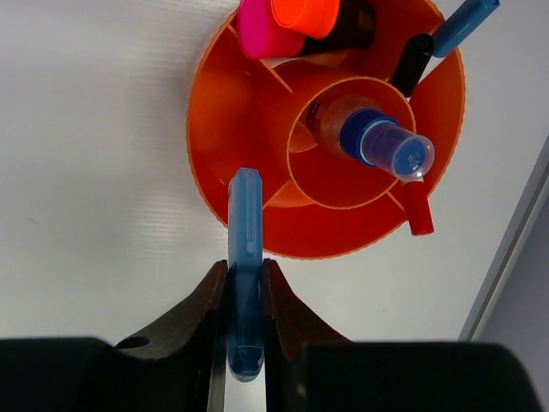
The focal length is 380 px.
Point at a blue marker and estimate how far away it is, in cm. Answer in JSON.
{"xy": [482, 3], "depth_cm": 16.3}
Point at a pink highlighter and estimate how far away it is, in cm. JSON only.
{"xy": [264, 39], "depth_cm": 15.9}
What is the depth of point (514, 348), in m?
0.435
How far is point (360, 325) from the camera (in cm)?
40.6
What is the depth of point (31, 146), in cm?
25.5
